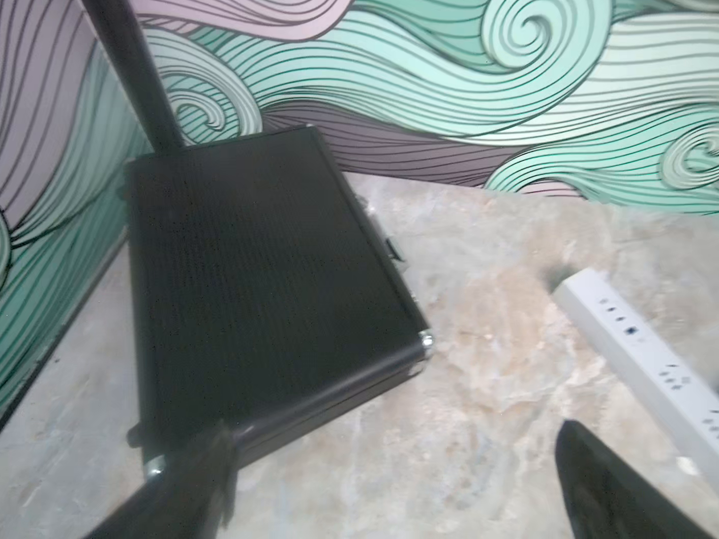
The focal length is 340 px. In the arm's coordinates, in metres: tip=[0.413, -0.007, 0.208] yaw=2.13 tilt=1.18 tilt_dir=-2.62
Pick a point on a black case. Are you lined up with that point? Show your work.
Black case: pixel (254, 272)
Spot straight below the gripper: (364, 509)
Gap right in the picture ≈ -0.105 m
Gap up in the picture ≈ 0.148 m
Picture right, in the arm's axes = (cos(yaw), sin(yaw)) = (cos(2.13), sin(2.13)) = (-0.531, 0.848)
Picture up, in the arm's axes = (-sin(yaw), cos(yaw)) = (-0.848, -0.531)
Move = gap right × picture right + gap up × picture up = -0.105 × (-0.531, 0.848) + 0.148 × (-0.848, -0.531) = (-0.070, -0.168) m
Goal = tip + move = (0.413, -0.007) + (-0.070, -0.168) = (0.343, -0.175) m
Distance to move = √((-0.070)² + (-0.168)²) = 0.182 m
Lined up (within 0.02 m)? 0.182 ≥ 0.02, so no
